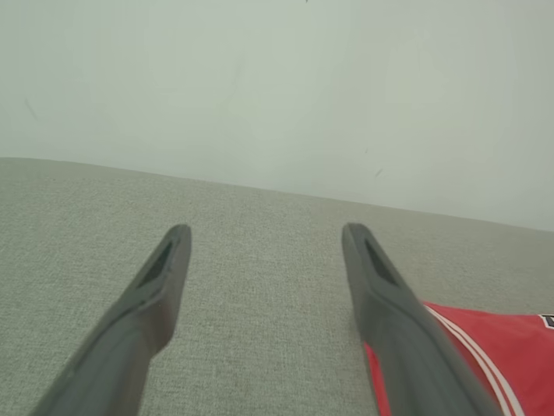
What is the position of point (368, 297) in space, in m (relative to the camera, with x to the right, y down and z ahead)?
(0.021, 0.020, 0.085)

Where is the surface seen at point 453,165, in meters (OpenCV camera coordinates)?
(0.312, -0.074, 0.679)

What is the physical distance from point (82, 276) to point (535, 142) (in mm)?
740

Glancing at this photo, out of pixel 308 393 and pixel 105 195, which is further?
pixel 105 195

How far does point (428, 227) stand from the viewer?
475 millimetres

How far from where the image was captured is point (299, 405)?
0.710 ft

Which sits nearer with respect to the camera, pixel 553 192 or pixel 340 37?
pixel 340 37

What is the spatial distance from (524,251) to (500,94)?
30.2cm

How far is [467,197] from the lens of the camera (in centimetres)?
70.7

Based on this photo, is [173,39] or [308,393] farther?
[173,39]

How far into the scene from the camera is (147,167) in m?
0.64

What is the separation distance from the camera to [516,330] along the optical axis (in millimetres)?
260

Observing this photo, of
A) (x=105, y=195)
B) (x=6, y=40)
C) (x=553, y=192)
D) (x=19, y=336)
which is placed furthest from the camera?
(x=553, y=192)

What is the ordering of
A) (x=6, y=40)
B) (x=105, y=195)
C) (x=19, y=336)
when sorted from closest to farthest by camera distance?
(x=19, y=336)
(x=105, y=195)
(x=6, y=40)

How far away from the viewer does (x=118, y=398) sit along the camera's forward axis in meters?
0.06

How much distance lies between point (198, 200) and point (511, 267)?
35.2 centimetres

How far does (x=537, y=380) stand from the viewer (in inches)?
8.96

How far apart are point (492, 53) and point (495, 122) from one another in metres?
0.11

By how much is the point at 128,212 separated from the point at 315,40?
39.2cm

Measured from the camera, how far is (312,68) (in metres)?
0.59

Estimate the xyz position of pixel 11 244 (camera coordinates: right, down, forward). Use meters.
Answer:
(-0.217, 0.030, 0.293)

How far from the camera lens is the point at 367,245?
0.10 metres

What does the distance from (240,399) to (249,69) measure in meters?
0.50
